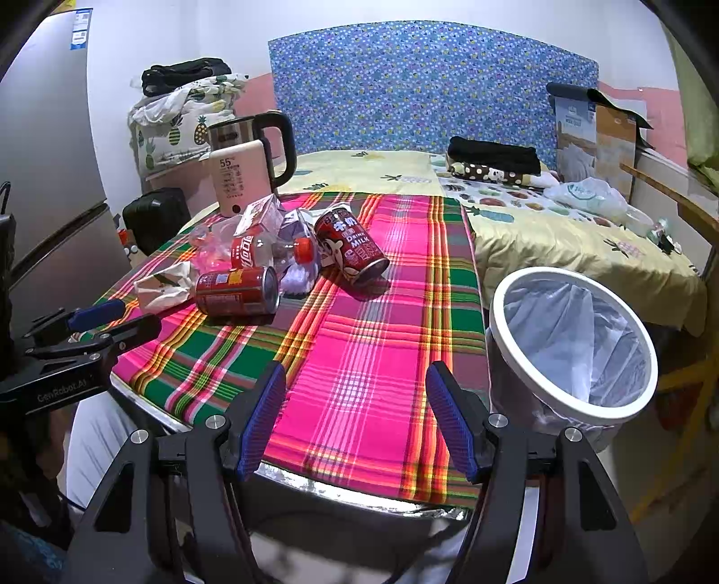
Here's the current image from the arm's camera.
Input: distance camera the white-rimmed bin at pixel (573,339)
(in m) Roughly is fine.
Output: approx. 0.32 m
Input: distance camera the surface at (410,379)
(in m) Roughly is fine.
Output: approx. 0.21 m
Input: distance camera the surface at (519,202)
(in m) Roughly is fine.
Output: approx. 0.78 m
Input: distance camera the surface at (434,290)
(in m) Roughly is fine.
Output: approx. 0.31 m
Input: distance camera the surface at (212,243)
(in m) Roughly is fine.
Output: approx. 0.42 m
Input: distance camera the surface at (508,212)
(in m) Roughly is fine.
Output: approx. 0.70 m
